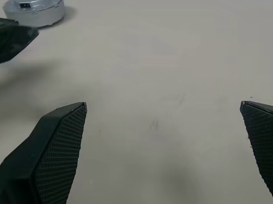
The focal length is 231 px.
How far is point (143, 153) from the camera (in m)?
0.159
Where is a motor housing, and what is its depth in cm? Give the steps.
Position in the image: (33, 12)
Edge pixels: (3, 8), (65, 8)
Apparent size = 65 − 3 = 62 px
Physical size ≈ 8.2 cm
Depth = focal length × physical size ÷ apparent size = 231 × 8.2 ÷ 62 = 30.6 cm
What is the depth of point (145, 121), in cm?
18.5
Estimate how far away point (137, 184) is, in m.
0.139
